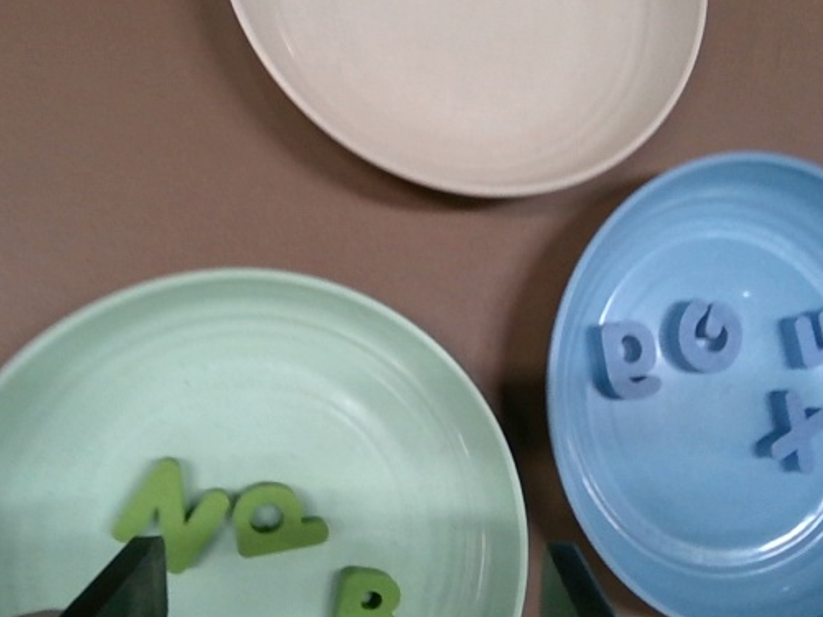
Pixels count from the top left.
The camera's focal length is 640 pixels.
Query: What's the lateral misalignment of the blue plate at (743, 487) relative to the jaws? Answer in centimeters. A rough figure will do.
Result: right: 16 cm
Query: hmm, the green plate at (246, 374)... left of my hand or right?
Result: left
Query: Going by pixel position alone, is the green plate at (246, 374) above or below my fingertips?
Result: above
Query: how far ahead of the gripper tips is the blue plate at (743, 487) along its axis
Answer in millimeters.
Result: 114 mm
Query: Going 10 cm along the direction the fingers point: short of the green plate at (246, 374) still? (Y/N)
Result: N
